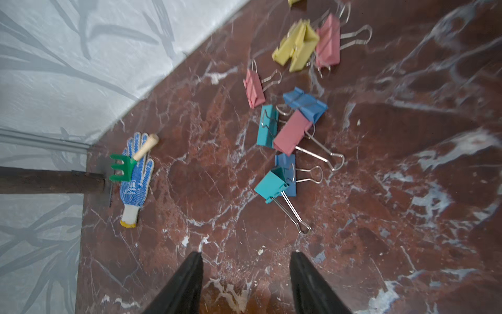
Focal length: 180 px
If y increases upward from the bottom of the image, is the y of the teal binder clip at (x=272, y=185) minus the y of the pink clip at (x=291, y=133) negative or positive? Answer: negative
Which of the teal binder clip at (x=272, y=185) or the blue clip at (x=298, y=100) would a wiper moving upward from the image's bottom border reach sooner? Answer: the teal binder clip
